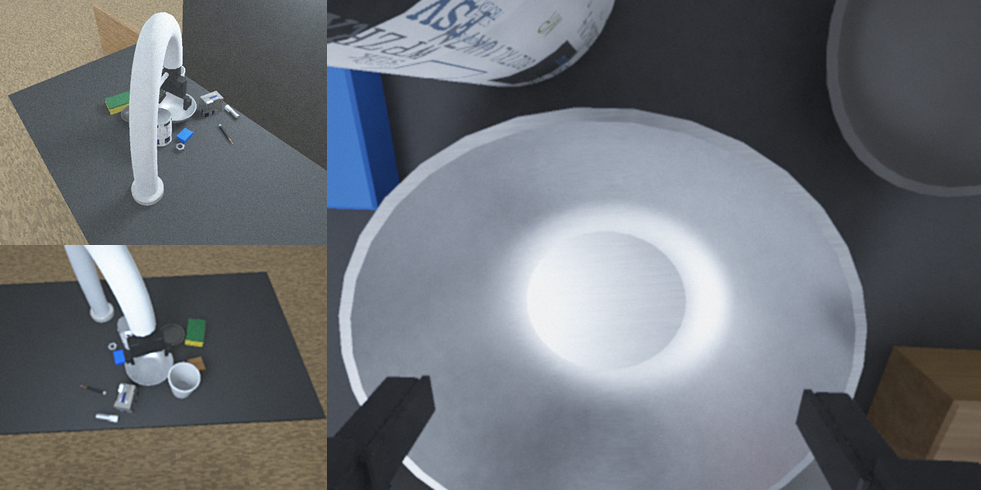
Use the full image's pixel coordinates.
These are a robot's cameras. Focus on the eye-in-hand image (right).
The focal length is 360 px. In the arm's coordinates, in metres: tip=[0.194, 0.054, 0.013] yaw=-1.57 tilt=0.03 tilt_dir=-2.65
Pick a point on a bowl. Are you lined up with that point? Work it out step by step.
Bowl: pixel (604, 315)
Spot straight below the gripper: (616, 297)
Error right in the picture ≈ -0.005 m
Error up in the picture ≈ -0.008 m
Picture right, in the arm's axes = (cos(yaw), sin(yaw)) = (cos(-1.57), sin(-1.57)) = (0.001, -1.000)
Picture up, in the arm's axes = (-sin(yaw), cos(yaw)) = (1.000, 0.001)
Move = error right × picture right + error up × picture up = -0.005 × (0.001, -1.000) + (-0.008) × (1.000, 0.001) = (-0.008, 0.005) m
New position = tip + move = (0.194, 0.054) + (-0.008, 0.005) = (0.186, 0.059) m
Length of the move = √((-0.008)² + 0.005²) = 0.009 m
Lined up (within 0.02 m)? 0.009 < 0.02, so yes
